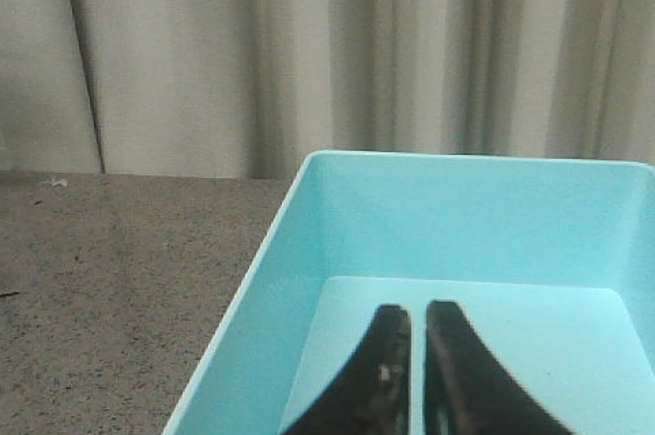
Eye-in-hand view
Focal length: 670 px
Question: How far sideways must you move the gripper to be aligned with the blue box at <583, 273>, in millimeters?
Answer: 128 mm to the right.

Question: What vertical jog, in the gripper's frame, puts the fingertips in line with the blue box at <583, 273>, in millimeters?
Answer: 157 mm down.

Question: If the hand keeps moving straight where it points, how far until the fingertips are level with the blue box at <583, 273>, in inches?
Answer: About 13.5 in.

